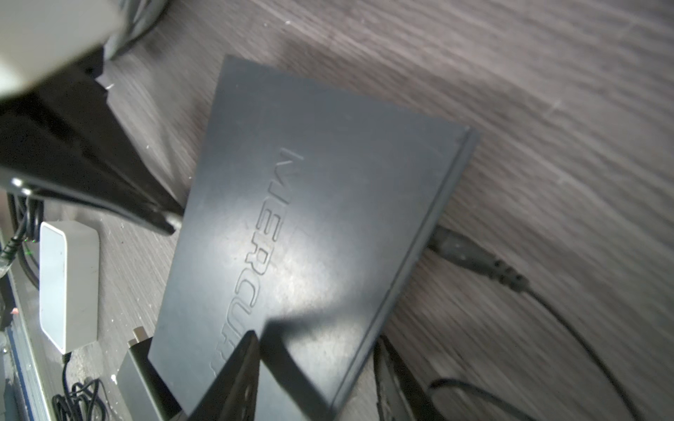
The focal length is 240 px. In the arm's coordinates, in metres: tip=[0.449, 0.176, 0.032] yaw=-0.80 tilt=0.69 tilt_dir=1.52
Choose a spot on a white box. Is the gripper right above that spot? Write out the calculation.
White box: at (68, 241)
Spot straight below the gripper: (319, 347)
Error right in the picture ~ -0.241 m
Error up in the picture ~ 0.030 m
Picture right, in the arm's axes = (cos(yaw), sin(yaw)) = (cos(-0.80), sin(-0.80)) = (0.697, -0.717)
Picture up, in the arm's axes = (-sin(yaw), cos(yaw)) = (0.717, 0.697)
Move = error right * picture right + error up * picture up = -0.241 * (0.697, -0.717) + 0.030 * (0.717, 0.697) = (-0.146, 0.194) m
Target = tip + move = (0.449, 0.176) + (-0.146, 0.194) = (0.303, 0.370) m
Length of the move = sqrt((-0.146)**2 + 0.194**2) = 0.243 m
Lined up (within 0.02 m)? 0.243 >= 0.02, so no
